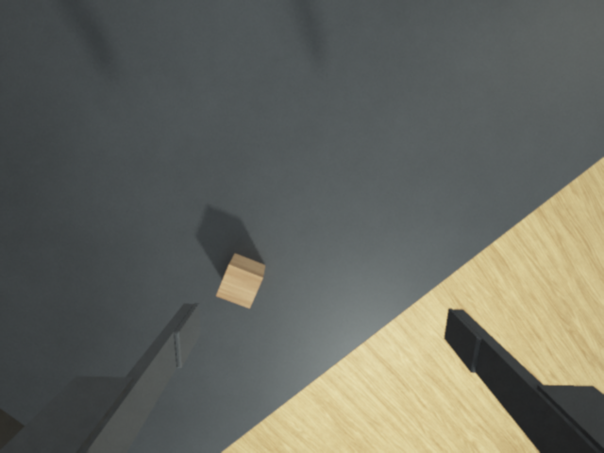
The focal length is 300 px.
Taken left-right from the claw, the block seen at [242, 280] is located 4.0 cm to the left.
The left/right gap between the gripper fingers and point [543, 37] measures 12.1 cm to the right.
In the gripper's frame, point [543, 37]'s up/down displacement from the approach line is 12.3 cm up.
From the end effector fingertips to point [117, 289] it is 13.5 cm.
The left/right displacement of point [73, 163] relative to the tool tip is 13.1 cm to the left.
